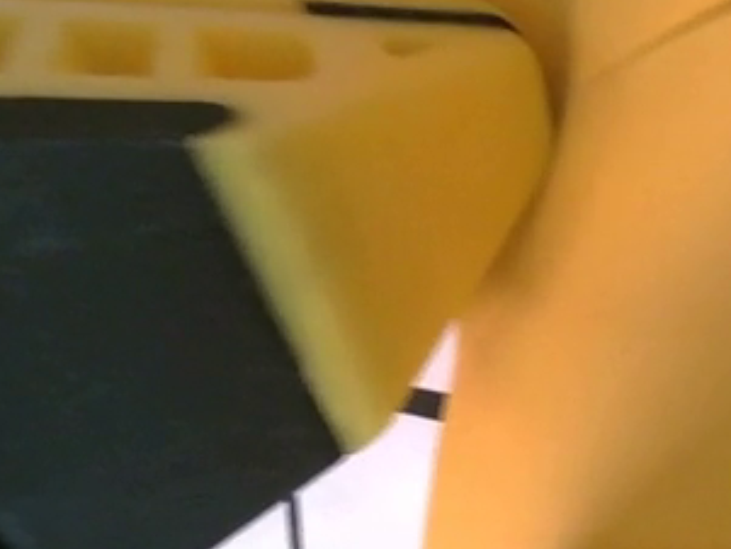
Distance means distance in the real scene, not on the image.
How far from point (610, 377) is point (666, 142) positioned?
0.079 feet

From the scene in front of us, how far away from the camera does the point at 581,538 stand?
0.099 meters

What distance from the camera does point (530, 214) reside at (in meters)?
0.103

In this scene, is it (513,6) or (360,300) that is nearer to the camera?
(360,300)

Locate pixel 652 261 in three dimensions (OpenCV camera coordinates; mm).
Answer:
(27, -1, 89)

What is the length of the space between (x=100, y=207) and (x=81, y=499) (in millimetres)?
30

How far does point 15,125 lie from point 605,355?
0.186 ft

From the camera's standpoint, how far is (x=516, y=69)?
0.093 meters

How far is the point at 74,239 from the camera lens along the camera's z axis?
2.90 inches

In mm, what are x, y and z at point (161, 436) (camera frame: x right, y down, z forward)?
(-17, 14, 86)

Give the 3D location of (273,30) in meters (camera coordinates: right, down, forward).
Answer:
(-0.008, -0.022, 0.088)

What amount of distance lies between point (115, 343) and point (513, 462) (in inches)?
1.92

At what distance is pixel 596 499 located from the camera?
0.097 m

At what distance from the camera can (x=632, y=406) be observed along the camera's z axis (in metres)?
0.092

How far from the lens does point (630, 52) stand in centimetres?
9.1

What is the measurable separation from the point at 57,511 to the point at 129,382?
0.64 inches

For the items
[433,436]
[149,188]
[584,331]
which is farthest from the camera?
[433,436]

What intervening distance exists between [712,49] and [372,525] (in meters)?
0.087

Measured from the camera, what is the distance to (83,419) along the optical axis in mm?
84

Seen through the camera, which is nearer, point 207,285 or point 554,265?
point 207,285

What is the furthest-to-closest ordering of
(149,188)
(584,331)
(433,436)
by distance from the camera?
1. (433,436)
2. (584,331)
3. (149,188)

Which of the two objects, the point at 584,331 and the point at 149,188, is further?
the point at 584,331

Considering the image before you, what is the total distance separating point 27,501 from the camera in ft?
0.289
